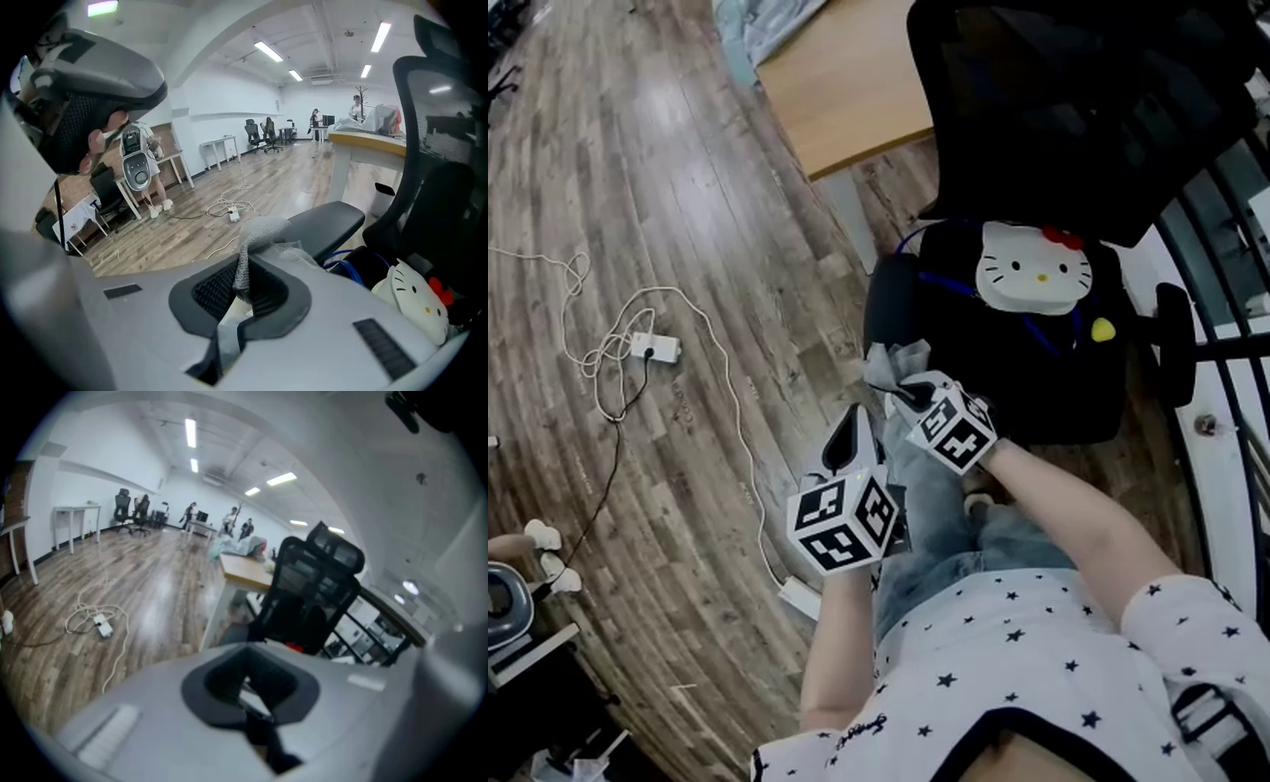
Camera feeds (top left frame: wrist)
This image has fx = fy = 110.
the spot at pixel (x=245, y=217) distance from viewpoint: 1.20 meters
depth to the spot at pixel (x=280, y=286): 0.06 meters
estimated depth of the spot at pixel (x=211, y=273): 0.07 meters
estimated depth of the spot at pixel (x=305, y=205): 1.18 meters
the spot at pixel (x=172, y=219) camera distance: 1.39 meters
the spot at pixel (x=227, y=177) depth: 2.33 meters
estimated depth of the spot at pixel (x=230, y=289): 0.09 meters
